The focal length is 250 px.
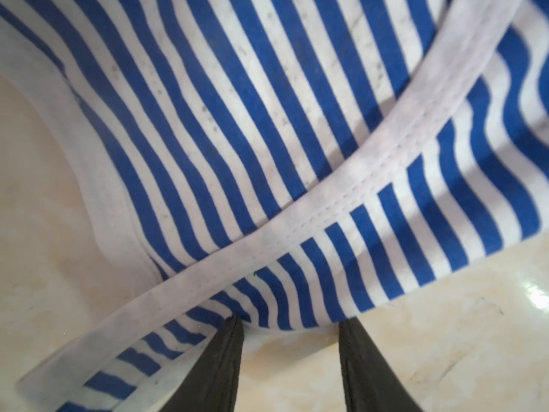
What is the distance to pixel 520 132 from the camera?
60mm

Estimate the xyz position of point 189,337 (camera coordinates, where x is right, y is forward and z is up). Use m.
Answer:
(-0.033, 0.100, -0.047)

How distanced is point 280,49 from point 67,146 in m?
0.07

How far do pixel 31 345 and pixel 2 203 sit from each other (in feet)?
0.21

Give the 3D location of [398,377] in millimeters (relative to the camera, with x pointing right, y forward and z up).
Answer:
(52, 103, -66)

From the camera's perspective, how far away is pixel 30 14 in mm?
65

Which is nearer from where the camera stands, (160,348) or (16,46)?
(16,46)

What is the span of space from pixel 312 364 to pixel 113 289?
0.278 ft

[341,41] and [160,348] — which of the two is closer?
[341,41]

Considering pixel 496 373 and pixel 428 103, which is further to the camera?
pixel 496 373

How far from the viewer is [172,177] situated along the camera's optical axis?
8.0 centimetres

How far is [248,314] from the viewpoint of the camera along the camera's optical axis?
0.315ft

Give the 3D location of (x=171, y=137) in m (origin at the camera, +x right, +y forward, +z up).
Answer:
(-0.031, 0.075, 0.020)

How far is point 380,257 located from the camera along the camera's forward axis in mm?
81

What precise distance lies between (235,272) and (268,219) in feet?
0.07

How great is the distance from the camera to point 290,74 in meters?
0.06

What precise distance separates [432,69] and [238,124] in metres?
0.05

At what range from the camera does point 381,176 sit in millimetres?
70

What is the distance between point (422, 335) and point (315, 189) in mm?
71

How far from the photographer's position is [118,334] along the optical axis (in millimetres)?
98

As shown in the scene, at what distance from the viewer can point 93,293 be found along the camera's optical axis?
0.10m
